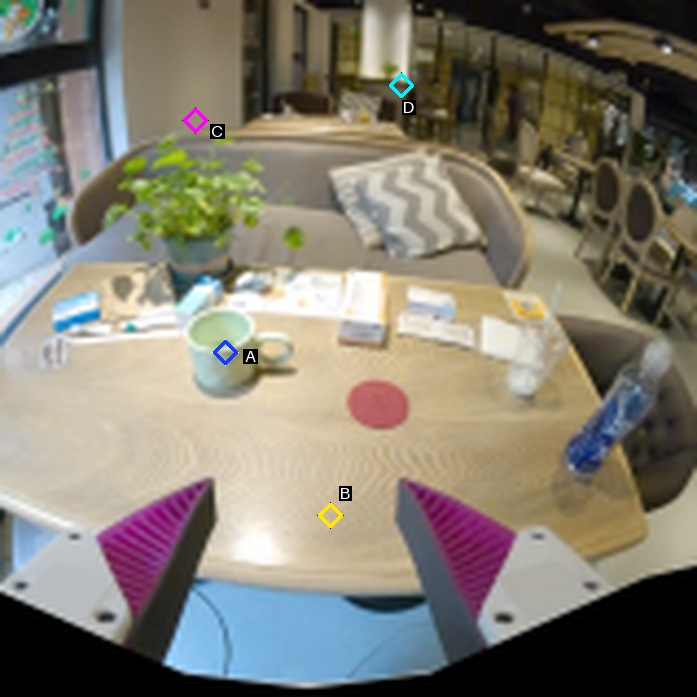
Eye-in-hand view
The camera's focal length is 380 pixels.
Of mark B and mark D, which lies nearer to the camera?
mark B
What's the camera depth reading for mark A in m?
0.493
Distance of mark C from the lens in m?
2.240
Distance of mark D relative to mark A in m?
4.652
